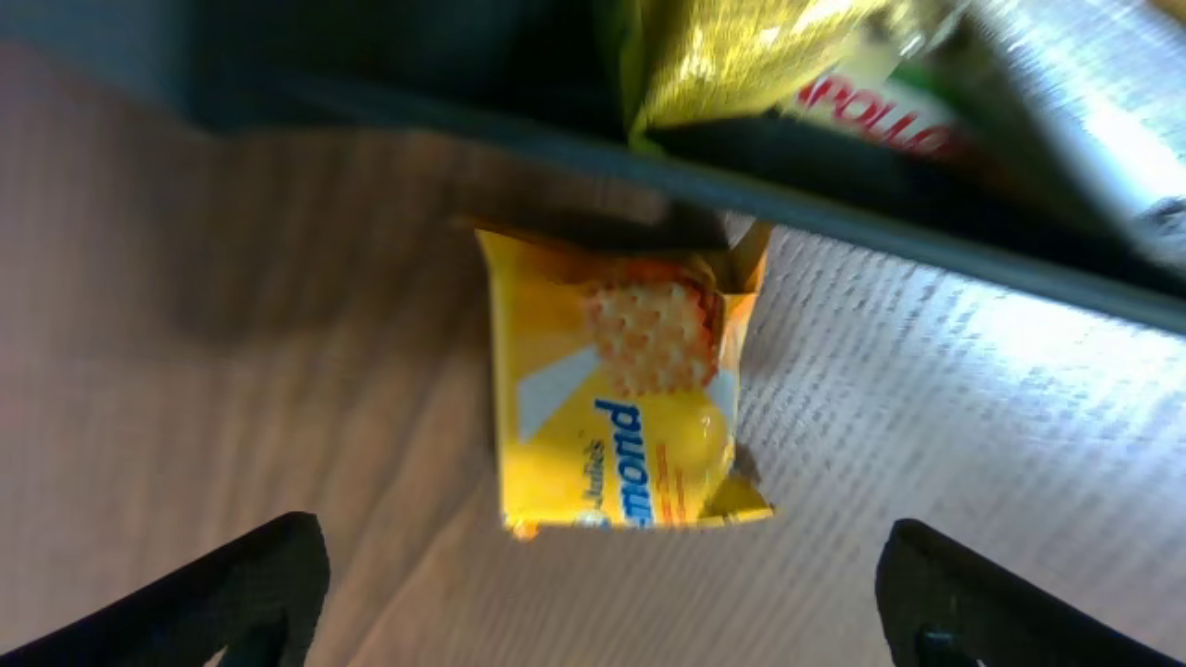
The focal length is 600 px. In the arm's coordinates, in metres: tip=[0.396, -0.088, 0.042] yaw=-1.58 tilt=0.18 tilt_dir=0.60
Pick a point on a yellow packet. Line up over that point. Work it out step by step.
Yellow packet: pixel (619, 325)
Where the gripper would land: (606, 465)
Gap right in the image ~ 0.002 m
Gap up in the image ~ 0.029 m
Image right, in the arm's axes = (cos(yaw), sin(yaw)) = (cos(-1.58), sin(-1.58)) = (-0.009, -1.000)
Image up, in the arm's axes = (-sin(yaw), cos(yaw)) = (1.000, -0.009)
Move = gap right * image right + gap up * image up = 0.002 * (-0.009, -1.000) + 0.029 * (1.000, -0.009) = (0.029, -0.002) m
Target = tip + move = (0.396, -0.088) + (0.029, -0.002) = (0.425, -0.090) m
Distance to move = sqrt(0.029**2 + (-0.002)**2) = 0.029 m
Lined up before moving (within 0.02 m)? 0.029 >= 0.02, so no
